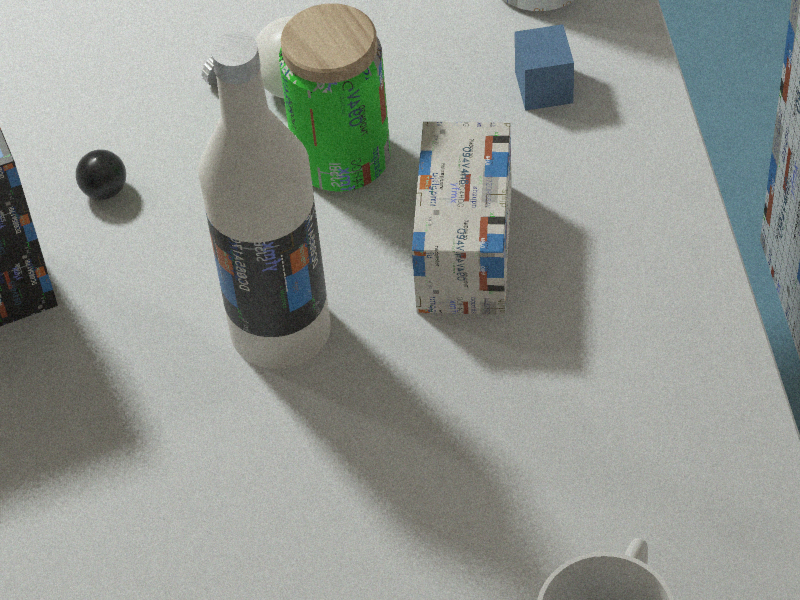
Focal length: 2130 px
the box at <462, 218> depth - 1.56 m
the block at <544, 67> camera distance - 1.68 m
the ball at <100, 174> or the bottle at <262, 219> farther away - the ball
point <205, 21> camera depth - 1.80 m
